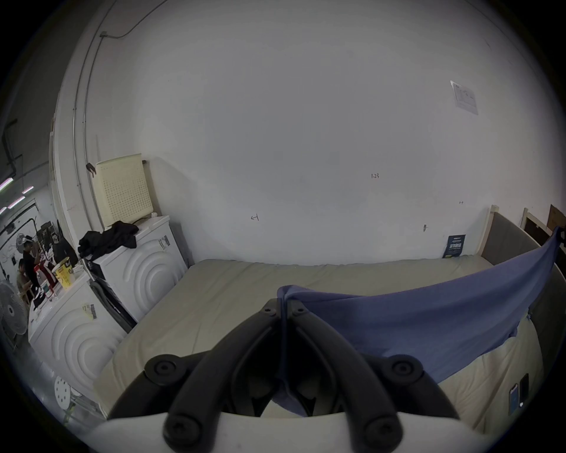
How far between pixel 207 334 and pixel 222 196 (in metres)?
0.727

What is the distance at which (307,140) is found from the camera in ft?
2.311

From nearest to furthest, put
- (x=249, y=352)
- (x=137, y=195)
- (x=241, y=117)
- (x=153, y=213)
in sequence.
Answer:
(x=249, y=352) → (x=241, y=117) → (x=137, y=195) → (x=153, y=213)

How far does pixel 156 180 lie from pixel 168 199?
185 mm

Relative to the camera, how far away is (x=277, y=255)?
101.3 cm

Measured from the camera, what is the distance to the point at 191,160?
874mm

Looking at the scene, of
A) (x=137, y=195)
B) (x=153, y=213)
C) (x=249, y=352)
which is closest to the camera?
(x=249, y=352)

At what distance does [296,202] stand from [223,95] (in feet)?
2.350

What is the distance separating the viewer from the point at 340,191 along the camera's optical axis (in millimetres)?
772

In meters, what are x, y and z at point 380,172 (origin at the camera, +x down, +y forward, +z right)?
(-0.260, 0.685, 0.462)

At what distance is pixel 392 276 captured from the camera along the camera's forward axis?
27.21 inches

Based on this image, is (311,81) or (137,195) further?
(137,195)

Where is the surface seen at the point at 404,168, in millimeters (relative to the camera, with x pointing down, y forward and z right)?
(-286, 642, 591)

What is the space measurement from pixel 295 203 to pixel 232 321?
62.8 cm

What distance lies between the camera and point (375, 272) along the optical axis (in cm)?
74.5

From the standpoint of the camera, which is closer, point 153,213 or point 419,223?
point 419,223

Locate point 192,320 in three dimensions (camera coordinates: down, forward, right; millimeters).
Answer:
(410, 593, -396)

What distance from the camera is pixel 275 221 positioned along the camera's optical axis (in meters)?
0.918

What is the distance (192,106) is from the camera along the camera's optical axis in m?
0.719

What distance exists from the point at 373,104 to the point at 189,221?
1306 mm

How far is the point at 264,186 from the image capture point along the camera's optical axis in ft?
2.786

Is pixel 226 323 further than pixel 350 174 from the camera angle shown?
No

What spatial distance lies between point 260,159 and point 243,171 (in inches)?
4.66
